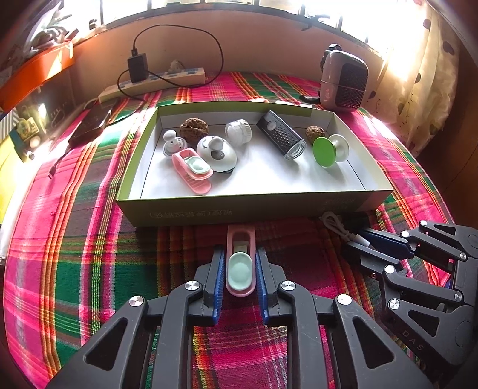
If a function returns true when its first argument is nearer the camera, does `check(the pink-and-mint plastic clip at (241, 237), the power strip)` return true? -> Yes
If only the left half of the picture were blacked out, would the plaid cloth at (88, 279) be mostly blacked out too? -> Yes
